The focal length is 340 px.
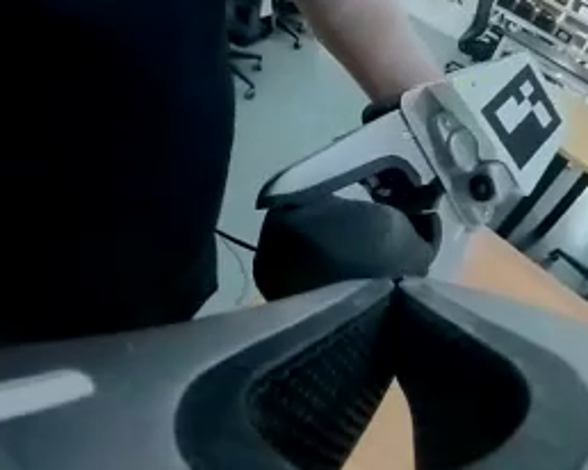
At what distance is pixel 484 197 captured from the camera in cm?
21.3

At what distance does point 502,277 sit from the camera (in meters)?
0.577

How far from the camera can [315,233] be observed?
0.184 meters

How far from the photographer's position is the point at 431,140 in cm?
19.9

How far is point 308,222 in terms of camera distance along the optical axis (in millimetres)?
188

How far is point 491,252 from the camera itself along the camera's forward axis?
612 mm
